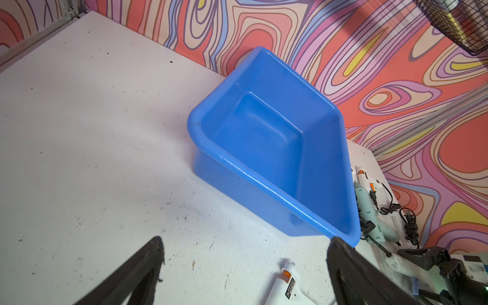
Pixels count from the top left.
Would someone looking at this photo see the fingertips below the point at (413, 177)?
Yes.
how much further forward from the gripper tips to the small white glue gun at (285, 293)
~0.081 m.
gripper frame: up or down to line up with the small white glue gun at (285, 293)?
Down.
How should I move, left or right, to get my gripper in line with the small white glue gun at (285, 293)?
Right.
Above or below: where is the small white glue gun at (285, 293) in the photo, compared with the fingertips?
Below.
